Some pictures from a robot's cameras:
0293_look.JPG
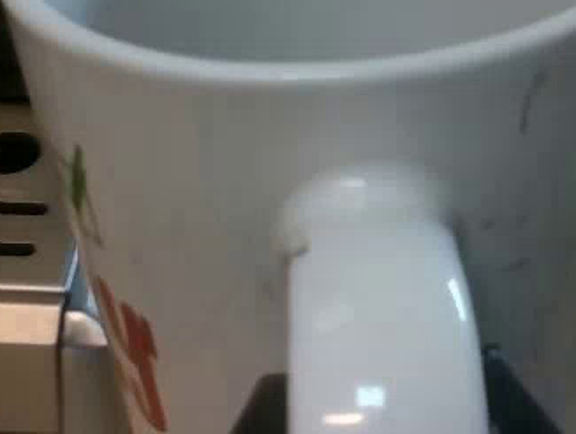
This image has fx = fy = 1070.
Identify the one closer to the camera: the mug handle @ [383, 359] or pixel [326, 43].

mug handle @ [383, 359]

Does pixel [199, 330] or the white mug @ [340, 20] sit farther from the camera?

white mug @ [340, 20]

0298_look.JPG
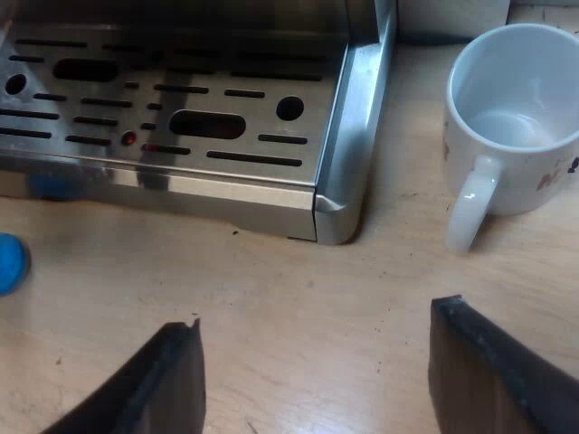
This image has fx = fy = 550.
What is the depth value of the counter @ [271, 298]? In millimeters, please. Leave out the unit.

388

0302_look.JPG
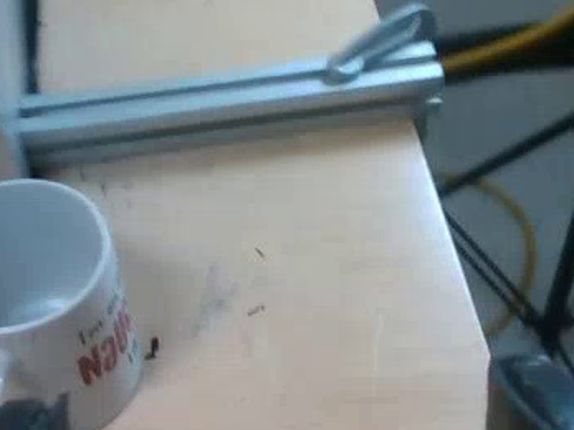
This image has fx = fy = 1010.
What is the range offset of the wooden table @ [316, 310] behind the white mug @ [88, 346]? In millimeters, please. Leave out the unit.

87

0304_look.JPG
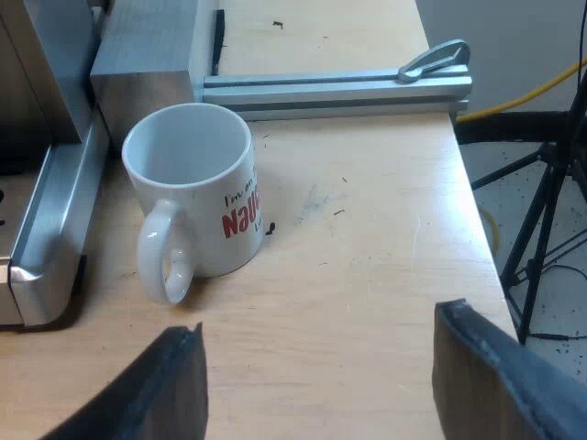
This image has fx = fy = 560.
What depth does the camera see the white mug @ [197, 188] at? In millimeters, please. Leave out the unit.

337

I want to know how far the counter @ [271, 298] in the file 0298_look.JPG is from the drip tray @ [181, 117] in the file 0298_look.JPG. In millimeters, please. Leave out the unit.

143

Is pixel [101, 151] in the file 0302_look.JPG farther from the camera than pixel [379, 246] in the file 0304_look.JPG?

Yes.

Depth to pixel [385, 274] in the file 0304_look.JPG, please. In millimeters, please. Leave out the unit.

405

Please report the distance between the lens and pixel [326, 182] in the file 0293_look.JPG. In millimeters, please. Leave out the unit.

103

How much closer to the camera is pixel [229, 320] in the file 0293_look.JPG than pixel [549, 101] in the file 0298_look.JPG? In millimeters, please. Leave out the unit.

234

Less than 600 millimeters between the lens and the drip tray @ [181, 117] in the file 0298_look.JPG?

Yes.

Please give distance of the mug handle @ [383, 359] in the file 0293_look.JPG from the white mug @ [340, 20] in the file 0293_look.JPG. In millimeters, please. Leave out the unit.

93

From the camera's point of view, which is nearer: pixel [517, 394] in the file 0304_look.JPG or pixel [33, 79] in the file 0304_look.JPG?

pixel [517, 394] in the file 0304_look.JPG

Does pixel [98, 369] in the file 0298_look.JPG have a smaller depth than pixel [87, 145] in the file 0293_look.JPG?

No.

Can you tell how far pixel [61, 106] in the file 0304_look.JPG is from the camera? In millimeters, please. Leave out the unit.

403

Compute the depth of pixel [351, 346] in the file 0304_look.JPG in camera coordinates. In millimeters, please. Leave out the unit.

368

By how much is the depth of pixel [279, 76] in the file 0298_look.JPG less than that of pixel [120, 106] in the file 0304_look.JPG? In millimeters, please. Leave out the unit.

72

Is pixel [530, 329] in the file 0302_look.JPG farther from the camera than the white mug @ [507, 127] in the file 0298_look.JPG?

Yes.

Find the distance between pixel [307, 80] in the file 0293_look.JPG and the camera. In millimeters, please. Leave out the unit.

96

